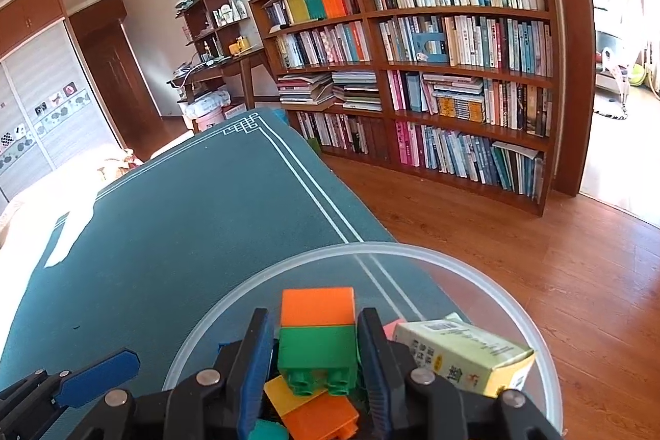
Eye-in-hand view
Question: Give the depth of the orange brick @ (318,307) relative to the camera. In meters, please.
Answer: 0.126 meters.

